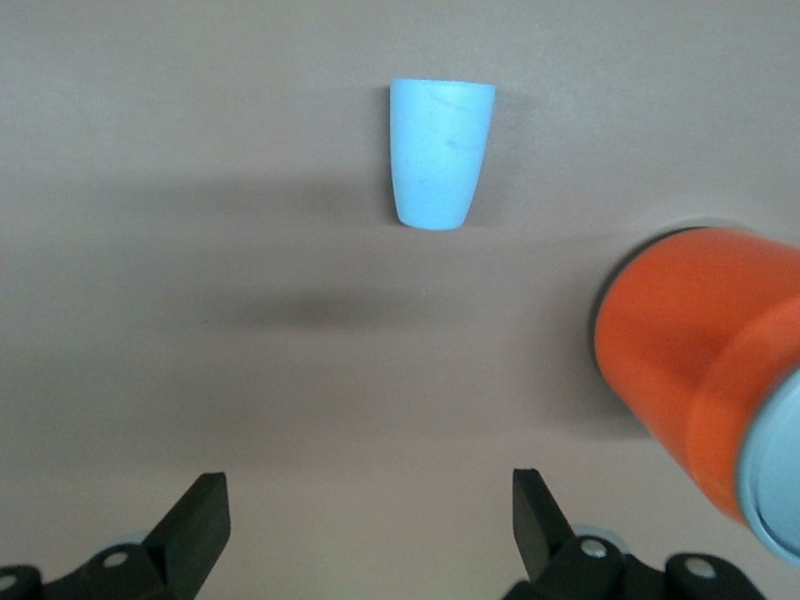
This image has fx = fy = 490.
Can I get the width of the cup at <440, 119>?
Roughly 6.7 cm.
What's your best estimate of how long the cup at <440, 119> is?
Roughly 10.5 cm.
